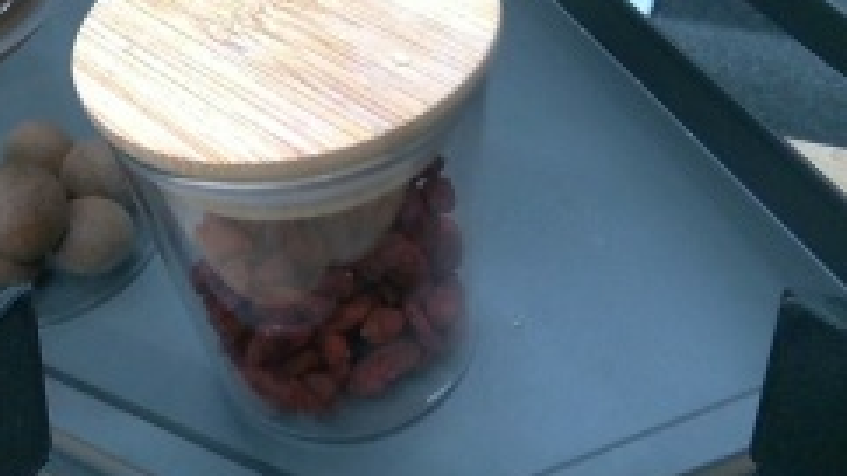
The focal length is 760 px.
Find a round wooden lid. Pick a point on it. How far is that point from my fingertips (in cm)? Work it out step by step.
Where the fingertips would meet: at (391, 303), depth ≈ 11.2 cm
Round wooden lid: at (285, 47), depth ≈ 11.5 cm
Ahead = object depth - fingertip depth = 11.5 - 11.2 = 0.3 cm
Right of the fingertips ≈ -1.6 cm
Down from the fingertips ≈ -3.8 cm
Distance = √(ahead² + right² + down²) = √(0.3² + (-1.6)² + (-3.8)²) = 4.1 cm
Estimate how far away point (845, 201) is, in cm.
16.9
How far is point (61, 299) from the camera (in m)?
0.192
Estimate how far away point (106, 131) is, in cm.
10.9
